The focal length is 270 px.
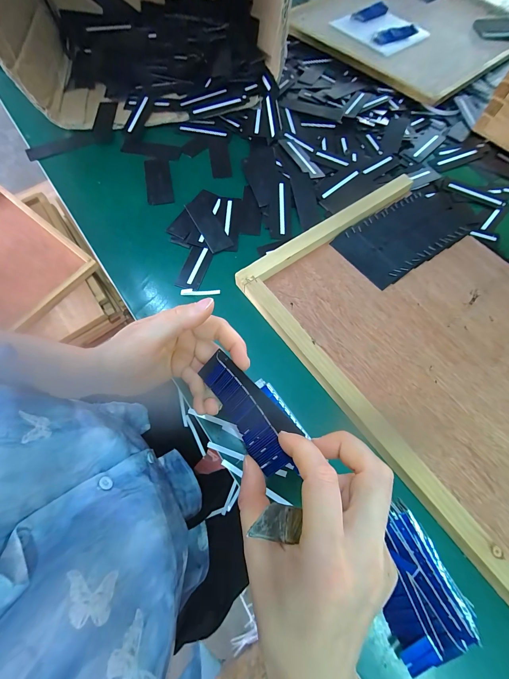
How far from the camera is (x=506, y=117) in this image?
0.44 meters

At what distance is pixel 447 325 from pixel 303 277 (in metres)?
0.18

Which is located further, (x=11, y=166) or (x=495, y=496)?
(x=11, y=166)

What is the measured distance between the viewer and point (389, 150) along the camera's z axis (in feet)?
1.46

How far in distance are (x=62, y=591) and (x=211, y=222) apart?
382mm

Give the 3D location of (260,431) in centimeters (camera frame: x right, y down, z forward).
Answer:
(0.4, 6.4, 19.0)

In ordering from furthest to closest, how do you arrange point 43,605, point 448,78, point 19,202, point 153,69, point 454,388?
1. point 19,202
2. point 448,78
3. point 153,69
4. point 454,388
5. point 43,605

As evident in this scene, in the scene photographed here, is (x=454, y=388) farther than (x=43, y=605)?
Yes

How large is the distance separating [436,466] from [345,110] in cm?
56.9

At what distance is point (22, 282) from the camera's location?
743 mm

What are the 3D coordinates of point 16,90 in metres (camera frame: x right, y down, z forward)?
(-0.497, -0.520, 0.567)

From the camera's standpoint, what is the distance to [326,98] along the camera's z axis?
0.50m

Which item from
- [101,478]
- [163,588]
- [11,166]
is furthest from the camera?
[11,166]

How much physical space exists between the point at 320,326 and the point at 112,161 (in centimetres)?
41.1

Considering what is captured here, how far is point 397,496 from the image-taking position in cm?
24.7

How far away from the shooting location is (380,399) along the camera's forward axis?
0.941 feet

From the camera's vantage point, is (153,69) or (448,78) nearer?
(153,69)

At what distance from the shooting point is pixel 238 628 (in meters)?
0.76

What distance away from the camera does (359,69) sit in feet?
1.79

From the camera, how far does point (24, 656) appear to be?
0.13m

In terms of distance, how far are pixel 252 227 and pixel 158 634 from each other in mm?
405

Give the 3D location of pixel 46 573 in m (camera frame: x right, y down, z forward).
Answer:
(-0.131, 0.147, 0.171)

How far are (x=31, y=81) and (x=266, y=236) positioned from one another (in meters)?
0.43
